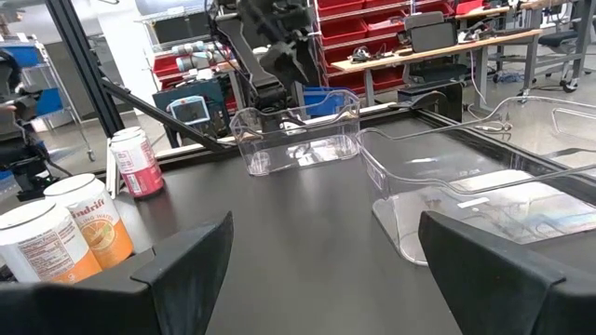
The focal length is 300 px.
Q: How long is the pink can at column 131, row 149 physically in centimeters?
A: ~14.2 centimeters.
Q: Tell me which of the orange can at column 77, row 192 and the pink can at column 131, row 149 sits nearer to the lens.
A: The orange can.
